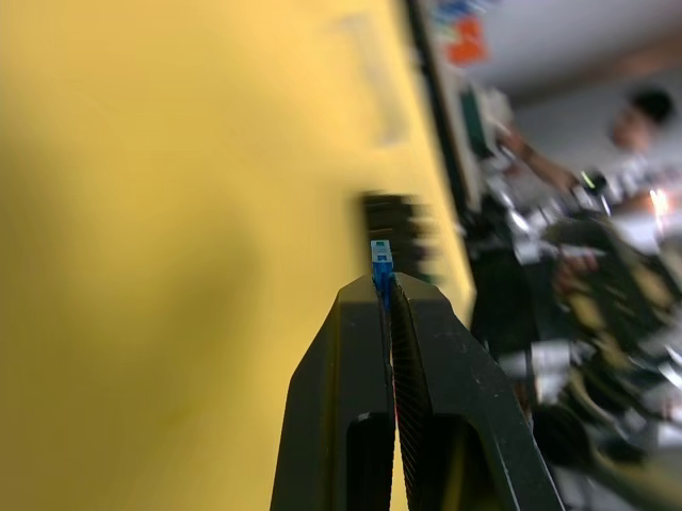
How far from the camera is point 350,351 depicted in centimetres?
6.6

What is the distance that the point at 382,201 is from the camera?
27.8cm

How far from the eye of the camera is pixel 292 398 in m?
0.063

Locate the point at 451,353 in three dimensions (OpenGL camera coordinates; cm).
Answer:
(1.7, -1.5, -6.5)

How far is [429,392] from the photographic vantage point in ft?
0.195

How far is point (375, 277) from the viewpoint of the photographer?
0.095 m

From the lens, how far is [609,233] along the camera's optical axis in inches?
8.90

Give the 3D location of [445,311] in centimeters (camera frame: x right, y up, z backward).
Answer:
(1.8, -1.0, -7.4)

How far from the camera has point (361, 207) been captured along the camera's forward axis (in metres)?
0.307

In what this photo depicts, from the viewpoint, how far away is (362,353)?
0.066 metres

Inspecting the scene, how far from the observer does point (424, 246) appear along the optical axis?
0.269 metres
